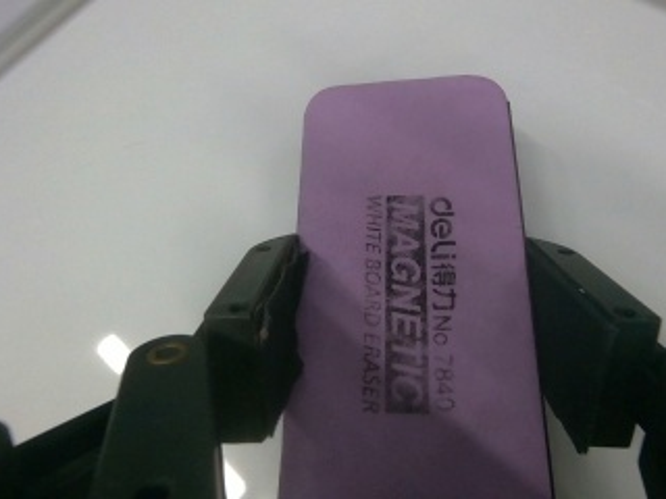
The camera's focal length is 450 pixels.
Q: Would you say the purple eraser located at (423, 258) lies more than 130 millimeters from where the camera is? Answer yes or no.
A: No.
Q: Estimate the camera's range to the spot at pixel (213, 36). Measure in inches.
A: 6.7 inches.
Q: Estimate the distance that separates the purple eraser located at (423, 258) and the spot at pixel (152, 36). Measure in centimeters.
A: 15.0 centimeters.
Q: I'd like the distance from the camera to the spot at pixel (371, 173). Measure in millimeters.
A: 92 millimeters.
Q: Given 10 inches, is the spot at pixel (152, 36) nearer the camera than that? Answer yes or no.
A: Yes.
